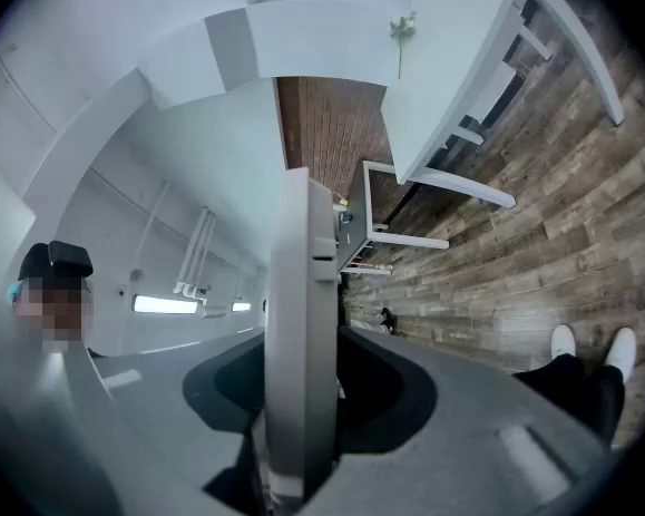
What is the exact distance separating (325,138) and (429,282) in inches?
52.26

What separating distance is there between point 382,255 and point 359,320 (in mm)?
1245

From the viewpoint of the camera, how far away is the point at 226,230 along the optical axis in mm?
2241

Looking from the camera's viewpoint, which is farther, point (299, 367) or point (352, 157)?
point (352, 157)

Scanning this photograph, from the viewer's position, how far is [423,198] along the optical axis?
51.22 inches

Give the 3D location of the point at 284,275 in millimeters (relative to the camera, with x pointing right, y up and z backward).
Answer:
(-17, -8, -77)

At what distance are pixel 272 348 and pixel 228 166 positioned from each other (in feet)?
5.008

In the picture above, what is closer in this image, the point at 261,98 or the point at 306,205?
the point at 306,205

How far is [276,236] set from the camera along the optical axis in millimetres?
81

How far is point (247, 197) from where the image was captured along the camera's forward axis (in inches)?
60.25

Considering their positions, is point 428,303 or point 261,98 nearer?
point 261,98

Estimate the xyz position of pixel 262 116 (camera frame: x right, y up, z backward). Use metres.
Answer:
(-0.360, 0.847, -0.776)

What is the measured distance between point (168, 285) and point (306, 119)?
2.312 meters

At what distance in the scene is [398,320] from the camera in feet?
5.215

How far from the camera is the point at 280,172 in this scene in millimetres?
1214

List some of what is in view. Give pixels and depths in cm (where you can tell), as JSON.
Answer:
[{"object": "white table", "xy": [460, 62]}, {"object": "telephone", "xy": [297, 342], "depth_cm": 7.0}]

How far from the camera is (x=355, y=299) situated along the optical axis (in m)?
3.112

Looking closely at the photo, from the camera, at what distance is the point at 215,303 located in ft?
8.105
